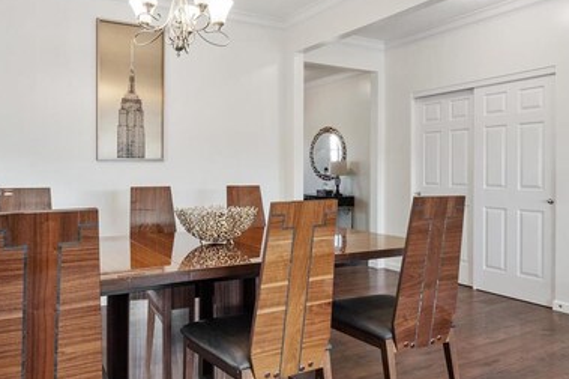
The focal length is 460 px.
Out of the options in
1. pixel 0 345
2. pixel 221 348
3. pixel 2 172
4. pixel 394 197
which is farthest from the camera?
pixel 394 197

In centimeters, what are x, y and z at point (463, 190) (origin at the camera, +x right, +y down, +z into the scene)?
(171, 0, 478)

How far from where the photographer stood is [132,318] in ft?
6.34

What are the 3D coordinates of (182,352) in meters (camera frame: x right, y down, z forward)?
(-0.49, 0.76, 2.12)

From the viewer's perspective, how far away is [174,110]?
13.0 feet

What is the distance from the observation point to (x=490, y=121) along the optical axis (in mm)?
4482

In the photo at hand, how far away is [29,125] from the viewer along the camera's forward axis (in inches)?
129

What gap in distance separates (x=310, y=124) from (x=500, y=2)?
9.84 feet

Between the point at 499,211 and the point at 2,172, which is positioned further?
the point at 499,211

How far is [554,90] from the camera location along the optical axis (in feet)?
13.2

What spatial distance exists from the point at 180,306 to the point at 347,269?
3266mm

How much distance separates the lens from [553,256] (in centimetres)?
409

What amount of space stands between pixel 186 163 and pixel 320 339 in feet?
8.56

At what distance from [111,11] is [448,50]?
3229 millimetres

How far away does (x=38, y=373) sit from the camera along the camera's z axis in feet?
3.85

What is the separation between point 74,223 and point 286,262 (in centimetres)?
73

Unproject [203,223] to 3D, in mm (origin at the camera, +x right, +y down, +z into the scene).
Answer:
(-373, 151, 2039)

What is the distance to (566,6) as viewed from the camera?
390cm

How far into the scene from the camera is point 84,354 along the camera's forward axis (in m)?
1.23

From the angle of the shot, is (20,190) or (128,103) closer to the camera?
(20,190)

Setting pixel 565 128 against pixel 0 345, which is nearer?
pixel 0 345

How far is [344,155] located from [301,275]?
15.1ft

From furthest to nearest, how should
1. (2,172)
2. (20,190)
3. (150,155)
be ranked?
(150,155)
(2,172)
(20,190)
